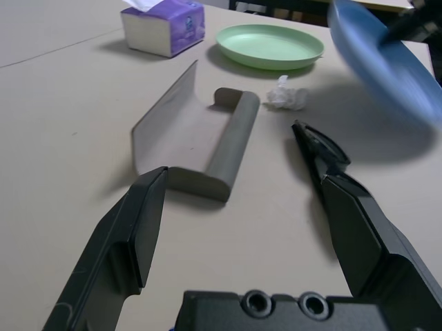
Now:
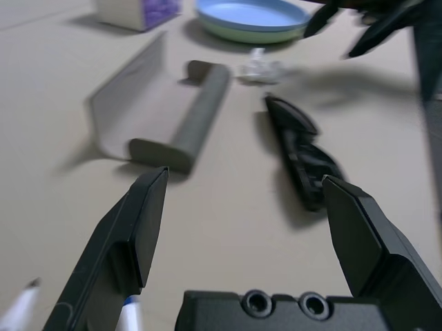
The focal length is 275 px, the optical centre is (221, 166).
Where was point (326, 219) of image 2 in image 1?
hidden
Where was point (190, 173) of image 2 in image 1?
[226, 201]
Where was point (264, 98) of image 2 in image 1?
[292, 125]
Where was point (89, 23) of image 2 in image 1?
[118, 49]
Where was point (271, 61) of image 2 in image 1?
[296, 89]
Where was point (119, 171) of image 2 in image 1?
hidden
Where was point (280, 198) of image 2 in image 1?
[316, 229]
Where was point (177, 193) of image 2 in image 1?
[214, 221]
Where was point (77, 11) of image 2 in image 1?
[107, 37]
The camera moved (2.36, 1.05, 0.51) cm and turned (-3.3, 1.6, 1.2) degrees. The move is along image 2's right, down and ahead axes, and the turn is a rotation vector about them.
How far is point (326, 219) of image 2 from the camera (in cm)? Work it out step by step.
Match in image 1: hidden, so can't triangulate
Depth ≈ 20.5 cm
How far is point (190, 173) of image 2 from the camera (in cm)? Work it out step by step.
Match in image 1: (226, 201)
Lens distortion: small
Without the rotation = (226, 201) rotated by (3.3, -1.6, -1.2) degrees = (219, 185)
Parallax in x = 219 - 190 = 29 px
Pixels from centre = 219 - 221 = -2 px
Depth = (focal length * move right - pixels from centre * move ahead) / parallax = (275 * 2.36 - (-2) * 0.51) / 29 = (649 - (-1.02)) / 29 = 650.02 / 29 = 22.4 cm
